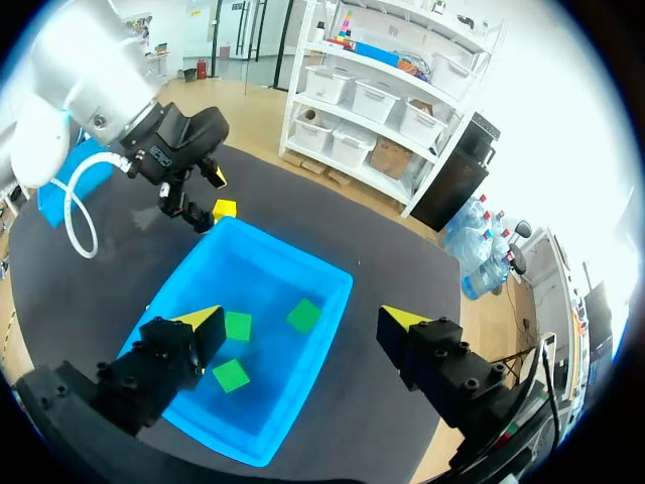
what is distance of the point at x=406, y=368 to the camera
About 0.072 m

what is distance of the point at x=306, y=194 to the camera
About 0.399 m

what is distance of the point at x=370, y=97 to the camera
About 1.064 m

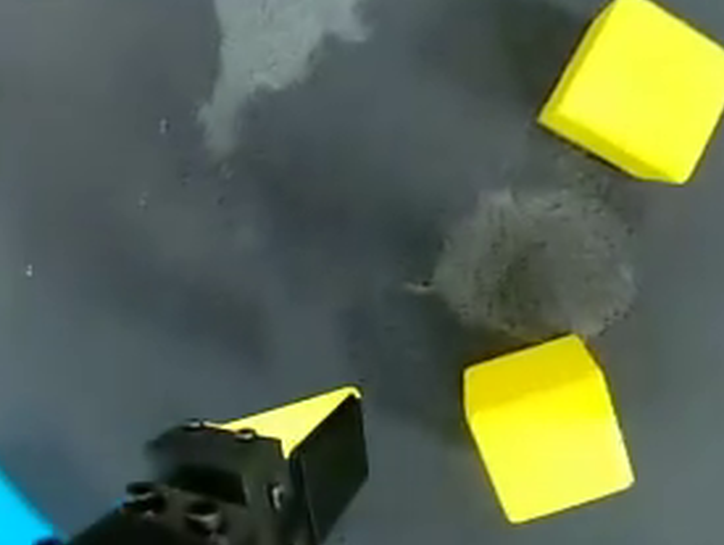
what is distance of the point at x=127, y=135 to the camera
About 0.145 m

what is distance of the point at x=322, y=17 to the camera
About 0.130 m

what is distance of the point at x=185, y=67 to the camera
About 0.139 m

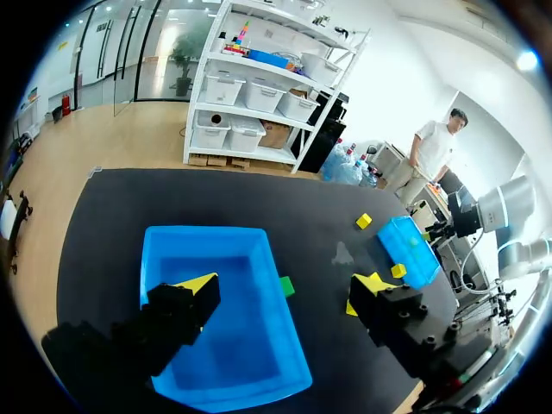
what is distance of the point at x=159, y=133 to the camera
About 1.492 m

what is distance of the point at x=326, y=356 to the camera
About 0.221 m

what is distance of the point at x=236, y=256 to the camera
About 0.283 m

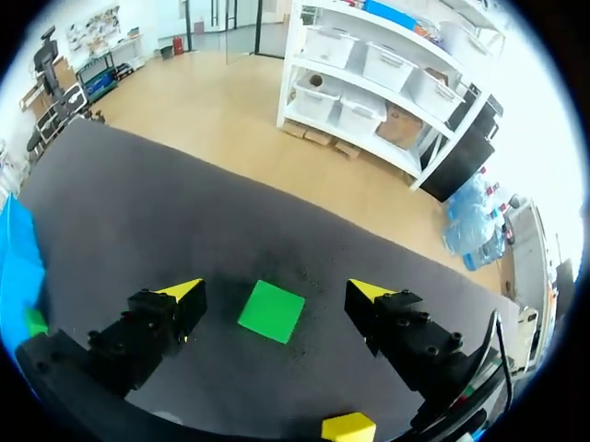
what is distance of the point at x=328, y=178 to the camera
About 1.143 m

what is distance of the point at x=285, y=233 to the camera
About 0.151 m

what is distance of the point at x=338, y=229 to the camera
About 0.157 m

